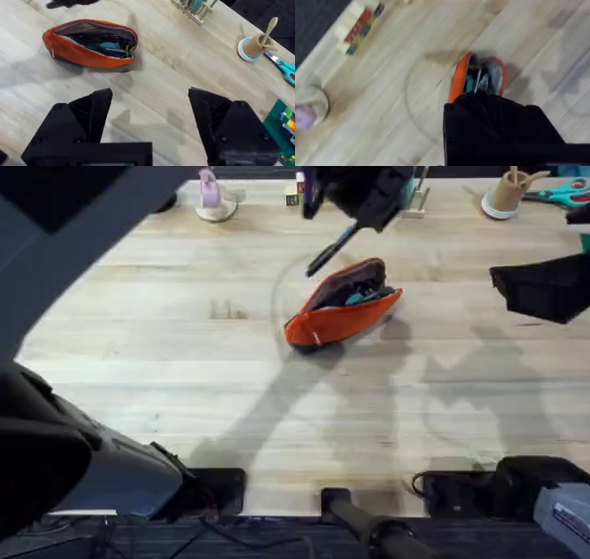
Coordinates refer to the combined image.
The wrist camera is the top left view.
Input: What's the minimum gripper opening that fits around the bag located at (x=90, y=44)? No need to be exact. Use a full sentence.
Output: A gripper closing on the bag located at (x=90, y=44) needs an opening of about 113 mm.
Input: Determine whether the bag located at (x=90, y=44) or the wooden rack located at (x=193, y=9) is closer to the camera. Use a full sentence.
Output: Weighing the bag located at (x=90, y=44) against the wooden rack located at (x=193, y=9) for camera distance, the nearer is the bag.
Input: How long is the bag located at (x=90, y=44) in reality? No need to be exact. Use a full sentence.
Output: Lengthwise, the bag located at (x=90, y=44) comes in at around 224 mm.
